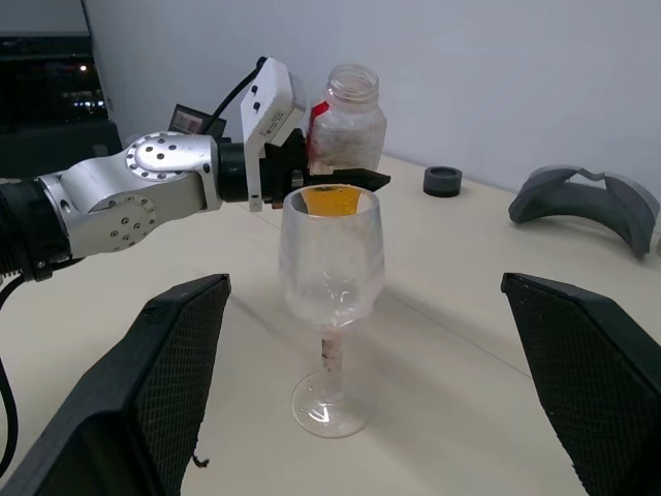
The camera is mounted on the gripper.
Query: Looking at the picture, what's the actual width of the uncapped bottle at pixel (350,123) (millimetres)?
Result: 58 millimetres.
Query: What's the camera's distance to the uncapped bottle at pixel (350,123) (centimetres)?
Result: 29.4 centimetres.
